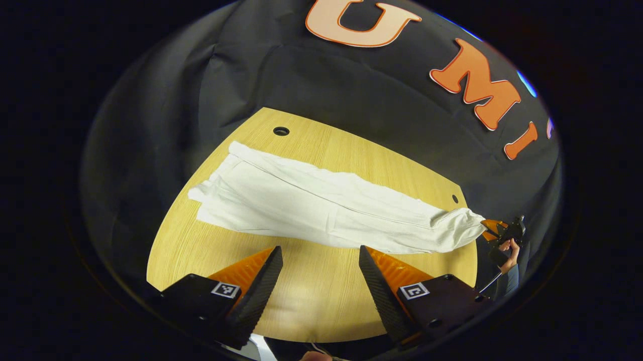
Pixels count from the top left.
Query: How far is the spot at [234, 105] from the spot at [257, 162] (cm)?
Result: approx 32.6 cm
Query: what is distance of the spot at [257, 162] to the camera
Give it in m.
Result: 0.433 m from the camera.
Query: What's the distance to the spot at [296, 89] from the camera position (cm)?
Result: It's 50.8 cm away.
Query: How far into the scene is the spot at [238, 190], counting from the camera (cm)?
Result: The spot at [238, 190] sits about 36.1 cm away.
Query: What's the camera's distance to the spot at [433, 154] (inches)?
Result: Maybe 23.9 in.
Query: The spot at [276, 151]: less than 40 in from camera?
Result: yes
